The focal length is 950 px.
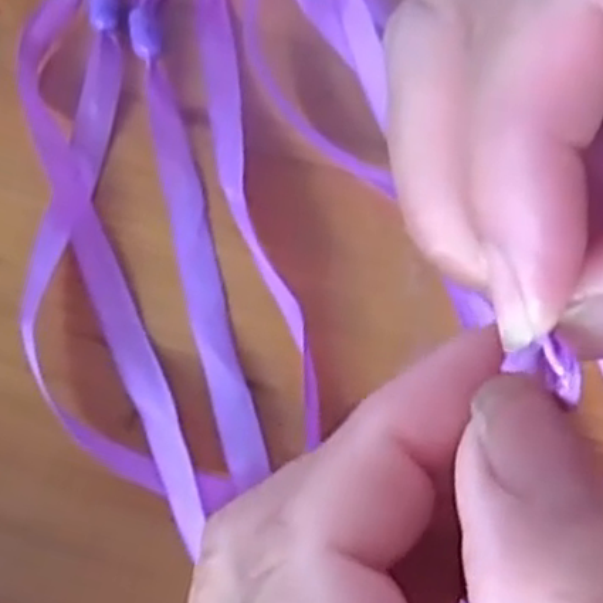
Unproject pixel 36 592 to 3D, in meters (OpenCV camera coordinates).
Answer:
(-0.061, 0.066, 0.234)

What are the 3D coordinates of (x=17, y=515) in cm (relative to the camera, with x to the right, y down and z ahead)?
(-6.7, 5.0, 24.0)

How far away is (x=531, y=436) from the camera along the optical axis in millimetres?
113

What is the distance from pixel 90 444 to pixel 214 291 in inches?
1.88

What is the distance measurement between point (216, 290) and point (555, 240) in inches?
5.94

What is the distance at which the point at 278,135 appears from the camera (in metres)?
0.262

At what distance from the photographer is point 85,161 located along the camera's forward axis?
262mm

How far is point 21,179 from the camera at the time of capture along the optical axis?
0.859 ft

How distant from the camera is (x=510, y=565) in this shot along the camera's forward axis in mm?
105

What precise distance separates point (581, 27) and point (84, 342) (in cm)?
17.4

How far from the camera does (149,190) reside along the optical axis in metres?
0.260

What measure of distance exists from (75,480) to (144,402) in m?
0.024

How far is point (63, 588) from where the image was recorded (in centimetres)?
23.4

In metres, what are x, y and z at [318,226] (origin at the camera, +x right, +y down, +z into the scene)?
(0.005, -0.020, 0.254)

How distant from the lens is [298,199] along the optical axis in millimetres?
258

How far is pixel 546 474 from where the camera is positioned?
0.365 ft
